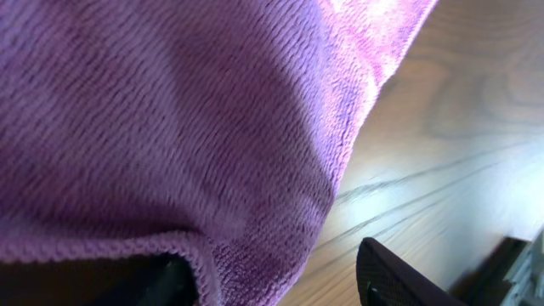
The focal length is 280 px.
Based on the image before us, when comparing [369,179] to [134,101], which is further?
[369,179]

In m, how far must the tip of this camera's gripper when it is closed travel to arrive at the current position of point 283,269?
0.018

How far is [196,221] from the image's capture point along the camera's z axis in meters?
0.090

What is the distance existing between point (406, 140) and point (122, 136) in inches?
6.43

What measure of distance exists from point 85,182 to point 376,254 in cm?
8.3

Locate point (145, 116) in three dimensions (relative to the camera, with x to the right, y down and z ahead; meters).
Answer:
(-0.038, -0.011, 0.081)

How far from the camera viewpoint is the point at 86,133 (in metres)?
0.073

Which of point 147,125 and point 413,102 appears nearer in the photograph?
point 147,125

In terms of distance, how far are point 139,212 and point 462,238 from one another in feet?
0.938

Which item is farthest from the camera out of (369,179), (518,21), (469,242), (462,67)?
(518,21)

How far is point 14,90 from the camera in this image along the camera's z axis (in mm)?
65

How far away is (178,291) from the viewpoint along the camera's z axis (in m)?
0.083

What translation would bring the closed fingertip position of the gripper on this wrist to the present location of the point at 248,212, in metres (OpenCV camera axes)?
(-0.009, -0.012, 0.007)

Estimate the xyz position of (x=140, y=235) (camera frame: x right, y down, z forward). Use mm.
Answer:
(-40, 25, 82)

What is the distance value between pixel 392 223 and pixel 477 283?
20.5 centimetres

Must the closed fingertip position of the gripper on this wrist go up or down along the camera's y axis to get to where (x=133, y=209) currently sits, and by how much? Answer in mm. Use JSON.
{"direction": "up", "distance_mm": 17}

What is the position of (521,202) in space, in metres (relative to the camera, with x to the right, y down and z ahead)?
(0.345, 0.069, 0.382)

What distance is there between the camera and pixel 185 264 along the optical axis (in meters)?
0.085

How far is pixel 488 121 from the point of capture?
27.0 centimetres

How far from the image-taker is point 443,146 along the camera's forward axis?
0.212 metres

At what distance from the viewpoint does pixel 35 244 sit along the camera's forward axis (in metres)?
0.069

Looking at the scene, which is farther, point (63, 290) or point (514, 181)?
point (514, 181)

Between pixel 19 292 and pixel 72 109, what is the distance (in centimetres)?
4.9

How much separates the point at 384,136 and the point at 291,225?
0.087 metres

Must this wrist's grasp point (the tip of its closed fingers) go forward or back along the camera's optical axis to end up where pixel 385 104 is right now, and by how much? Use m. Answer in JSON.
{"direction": "forward", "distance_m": 0.065}

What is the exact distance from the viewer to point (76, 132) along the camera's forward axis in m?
0.072

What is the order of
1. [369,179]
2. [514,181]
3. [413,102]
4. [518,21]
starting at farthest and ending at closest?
[514,181]
[518,21]
[413,102]
[369,179]
